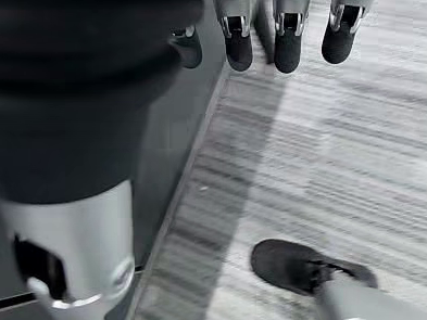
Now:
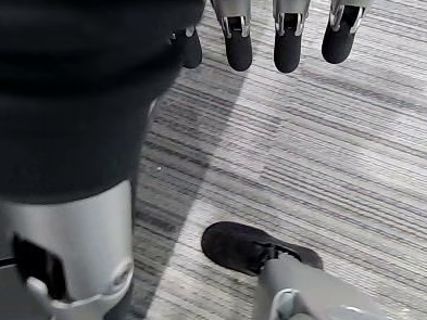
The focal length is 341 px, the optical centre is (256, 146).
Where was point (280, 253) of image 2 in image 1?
[333, 271]
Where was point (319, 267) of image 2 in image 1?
[375, 285]
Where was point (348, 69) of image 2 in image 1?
[389, 76]
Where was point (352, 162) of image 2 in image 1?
[402, 172]
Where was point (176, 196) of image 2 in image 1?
[222, 215]
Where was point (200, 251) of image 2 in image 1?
[249, 270]
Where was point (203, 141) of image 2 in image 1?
[245, 158]
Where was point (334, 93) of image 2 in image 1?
[377, 102]
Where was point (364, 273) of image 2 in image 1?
[424, 290]
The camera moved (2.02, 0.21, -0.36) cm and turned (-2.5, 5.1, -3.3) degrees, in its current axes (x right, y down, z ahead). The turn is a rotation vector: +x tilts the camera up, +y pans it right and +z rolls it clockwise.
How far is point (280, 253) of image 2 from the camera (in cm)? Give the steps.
In image 1: (333, 271)
Lens distortion: small
Without the rotation = (333, 271) rotated by (2.5, -5.1, 3.3) degrees = (294, 256)
Disparity in x = 294 - 280 = 14 px
Pixels from centre = 294 - 256 = 38 px
Depth = (focal length * move right - pixels from centre * move ahead) / disparity = (341 * 2.02 - 38 * (-0.36)) / 14 = (688.82 - (-13.68)) / 14 = 702.5 / 14 = 50.2 cm
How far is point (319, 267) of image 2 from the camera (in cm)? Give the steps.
In image 1: (375, 285)
Lens distortion: small
Without the rotation = (375, 285) rotated by (2.5, -5.1, 3.3) degrees = (333, 270)
Disparity in x = 333 - 319 = 14 px
Pixels from centre = 333 - 256 = 77 px
Depth = (focal length * move right - pixels from centre * move ahead) / disparity = (341 * 2.02 - 77 * (-0.36)) / 14 = (688.82 - (-27.72)) / 14 = 716.54 / 14 = 51.2 cm
